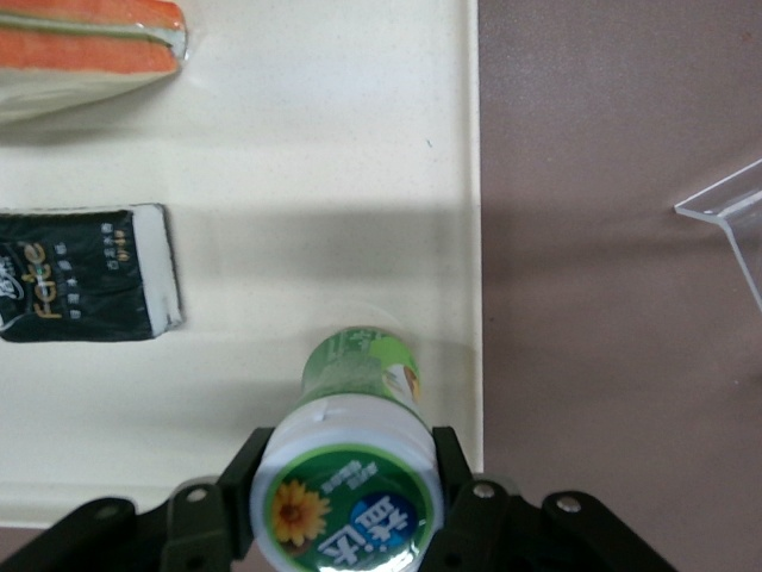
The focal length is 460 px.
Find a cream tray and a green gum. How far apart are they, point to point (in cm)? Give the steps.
Cream tray: at (323, 143), depth: about 18.4 cm
Green gum: at (354, 458), depth: about 11.8 cm
Gap in the image plane: about 10.3 cm
Depth gap = 18.4 - 11.8 = 6.6 cm
Straight-line distance = sqrt(gap in the image plane^2 + depth gap^2) = sqrt(10.3^2 + 6.6^2) = 12.2 cm
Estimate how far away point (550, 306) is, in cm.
19.3
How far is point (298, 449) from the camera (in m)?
0.118
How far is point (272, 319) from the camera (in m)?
0.207
